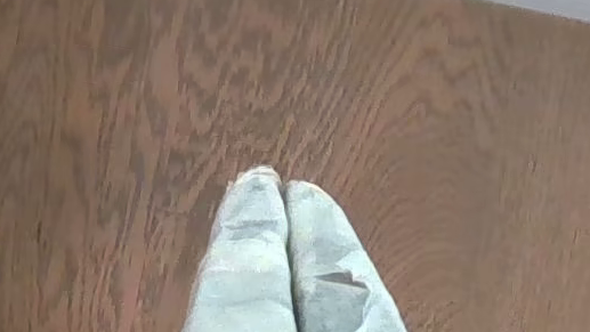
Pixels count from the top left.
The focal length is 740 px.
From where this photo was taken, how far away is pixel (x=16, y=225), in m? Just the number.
0.549
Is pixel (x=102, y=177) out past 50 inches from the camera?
No.
